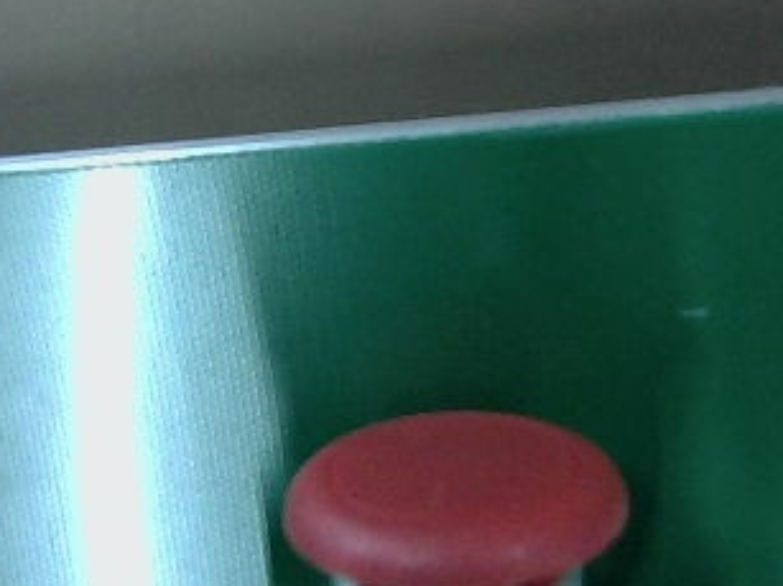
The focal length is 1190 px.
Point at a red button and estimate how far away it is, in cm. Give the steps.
Location: (450, 513)
Opposite edges: (286, 513), (626, 513)
Span in pixels = 626 - 286 = 340 px
Real span ~ 4.1 cm
Depth = focal length * real span / span in pixels = 1190 * 4.1 / 340 = 14.3 cm
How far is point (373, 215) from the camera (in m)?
0.153
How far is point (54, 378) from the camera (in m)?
0.162
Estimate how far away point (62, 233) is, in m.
0.159
